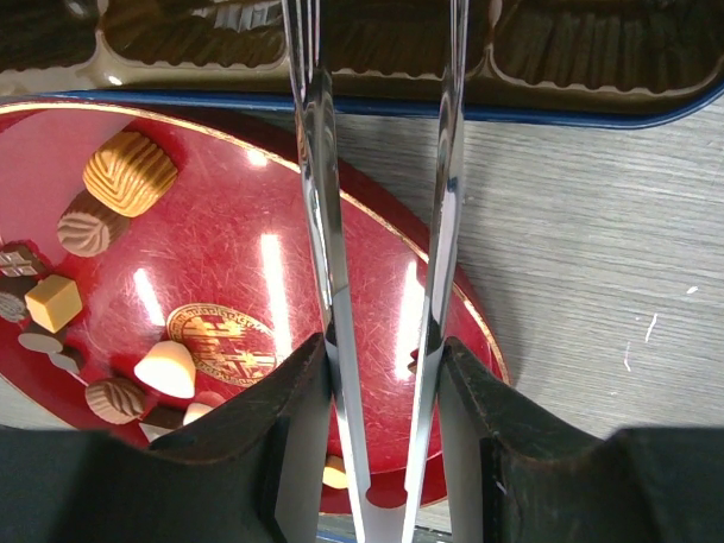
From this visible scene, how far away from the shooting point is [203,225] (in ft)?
0.74

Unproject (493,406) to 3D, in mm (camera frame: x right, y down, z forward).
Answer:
(23, 23, 86)

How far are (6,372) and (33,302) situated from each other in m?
0.09

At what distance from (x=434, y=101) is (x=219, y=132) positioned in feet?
0.26

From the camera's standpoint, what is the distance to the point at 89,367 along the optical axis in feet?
1.11

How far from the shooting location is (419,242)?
17.5cm

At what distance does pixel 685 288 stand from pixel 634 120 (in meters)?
0.12

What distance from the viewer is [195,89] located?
0.397ft

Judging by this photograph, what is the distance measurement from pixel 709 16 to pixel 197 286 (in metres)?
0.22

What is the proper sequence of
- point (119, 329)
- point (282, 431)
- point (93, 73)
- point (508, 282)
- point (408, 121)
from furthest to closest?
point (119, 329) → point (508, 282) → point (408, 121) → point (93, 73) → point (282, 431)

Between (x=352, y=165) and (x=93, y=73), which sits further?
(x=352, y=165)

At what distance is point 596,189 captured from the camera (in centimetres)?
17.2

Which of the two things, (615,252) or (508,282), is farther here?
(508,282)

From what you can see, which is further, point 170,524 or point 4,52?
point 4,52

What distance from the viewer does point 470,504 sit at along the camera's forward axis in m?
0.09

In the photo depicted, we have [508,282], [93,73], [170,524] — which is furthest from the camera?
[508,282]

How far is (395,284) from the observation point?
221mm

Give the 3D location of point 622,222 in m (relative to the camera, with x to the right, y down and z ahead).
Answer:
(0.093, -0.017, 0.178)

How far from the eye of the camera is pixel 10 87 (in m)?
0.13

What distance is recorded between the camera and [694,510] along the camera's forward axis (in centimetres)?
3.0

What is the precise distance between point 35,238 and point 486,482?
10.40 inches

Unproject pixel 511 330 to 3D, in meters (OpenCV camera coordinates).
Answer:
(0.068, 0.027, 0.228)

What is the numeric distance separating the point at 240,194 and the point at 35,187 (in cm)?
10.0
